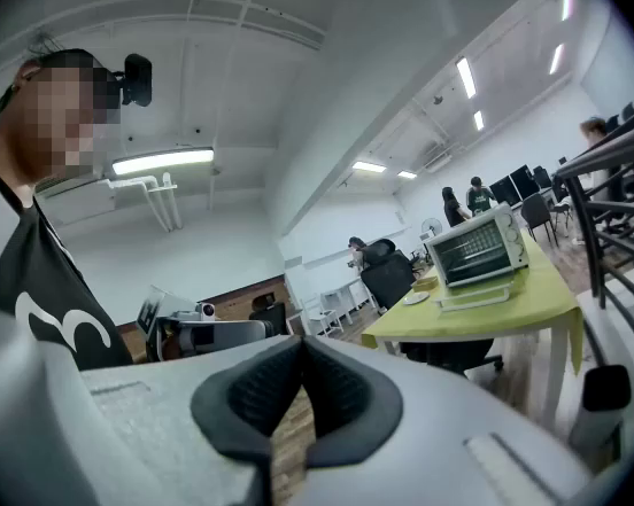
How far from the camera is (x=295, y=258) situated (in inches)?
131.15

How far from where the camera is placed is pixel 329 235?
4.034 meters

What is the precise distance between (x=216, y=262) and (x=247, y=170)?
1.740 metres

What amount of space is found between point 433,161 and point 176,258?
7419mm

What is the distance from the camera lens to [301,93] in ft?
5.834

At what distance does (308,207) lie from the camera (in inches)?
103.01

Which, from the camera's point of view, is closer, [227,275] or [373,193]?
[227,275]

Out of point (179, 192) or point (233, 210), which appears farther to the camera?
point (233, 210)

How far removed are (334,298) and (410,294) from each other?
2632mm

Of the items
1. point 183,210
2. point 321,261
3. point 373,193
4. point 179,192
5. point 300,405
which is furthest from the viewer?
point 373,193

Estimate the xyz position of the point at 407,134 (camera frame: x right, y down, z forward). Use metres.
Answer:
(2.332, -2.970, 3.638)

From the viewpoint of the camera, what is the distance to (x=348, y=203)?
4712 mm

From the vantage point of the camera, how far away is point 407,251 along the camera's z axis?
546.1 centimetres

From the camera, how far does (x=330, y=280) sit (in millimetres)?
3729

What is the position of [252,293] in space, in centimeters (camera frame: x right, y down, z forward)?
(-115.5, 72.7, 293.0)

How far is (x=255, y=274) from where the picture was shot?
3.015 meters

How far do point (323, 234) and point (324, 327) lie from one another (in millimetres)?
2013

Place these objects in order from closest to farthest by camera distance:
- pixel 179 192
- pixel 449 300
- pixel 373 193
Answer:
1. pixel 449 300
2. pixel 179 192
3. pixel 373 193

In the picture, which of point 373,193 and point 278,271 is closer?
point 278,271

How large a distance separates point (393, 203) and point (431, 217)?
144.1cm

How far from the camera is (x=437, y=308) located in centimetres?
67.6

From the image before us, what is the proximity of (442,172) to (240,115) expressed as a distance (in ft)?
20.283

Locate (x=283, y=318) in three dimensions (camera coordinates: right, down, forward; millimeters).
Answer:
(-401, 792, 1988)
